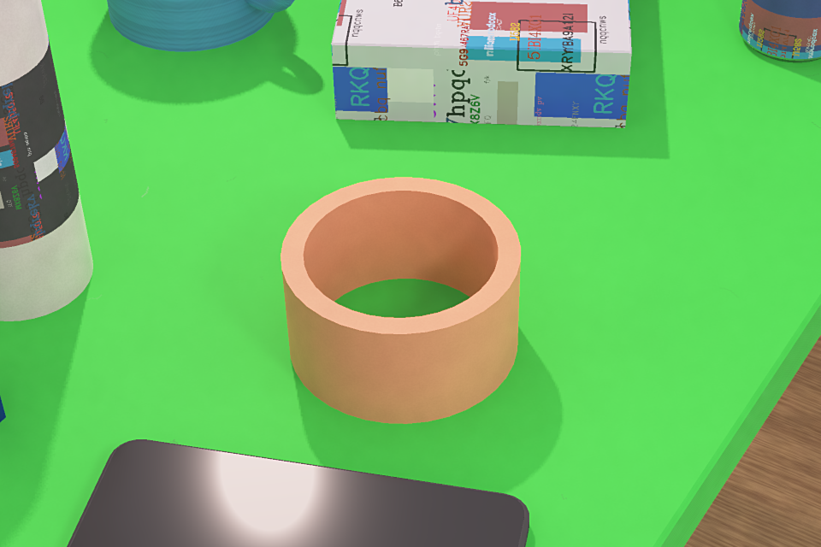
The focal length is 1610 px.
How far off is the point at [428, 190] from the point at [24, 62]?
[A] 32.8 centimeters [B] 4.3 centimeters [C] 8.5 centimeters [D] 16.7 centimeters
D
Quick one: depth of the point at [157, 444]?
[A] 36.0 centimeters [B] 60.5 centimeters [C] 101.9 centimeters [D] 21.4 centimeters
B
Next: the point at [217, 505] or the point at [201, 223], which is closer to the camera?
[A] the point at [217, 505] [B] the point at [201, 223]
A
